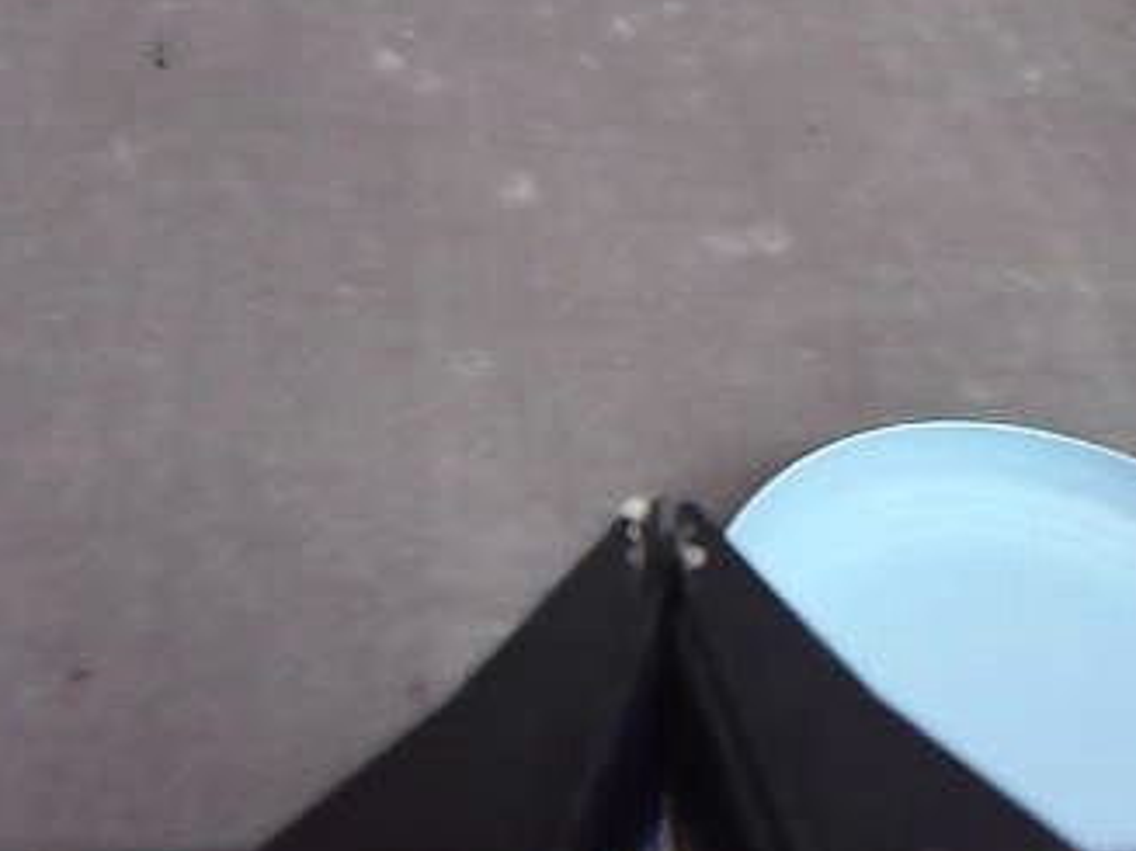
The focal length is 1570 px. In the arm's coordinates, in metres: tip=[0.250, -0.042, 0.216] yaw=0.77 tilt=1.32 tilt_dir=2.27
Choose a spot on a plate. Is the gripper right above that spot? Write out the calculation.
Plate: pixel (1106, 658)
Spot straight below the gripper: below the image
Error right in the image: about 0.168 m
Error up in the image: about 0.181 m
Image right, in the arm's axes = (cos(yaw), sin(yaw)) = (cos(0.77), sin(0.77)) = (0.718, 0.696)
Image up, in the arm's axes = (-sin(yaw), cos(yaw)) = (-0.696, 0.718)
Move = error right * image right + error up * image up = 0.168 * (0.718, 0.696) + 0.181 * (-0.696, 0.718) = (-0.005, 0.247) m
New position = tip + move = (0.250, -0.042) + (-0.005, 0.247) = (0.245, 0.205) m
Distance to move = sqrt((-0.005)^2 + 0.247^2) = 0.247 m
Lined up (within 0.02 m)? 0.247 >= 0.02, so no
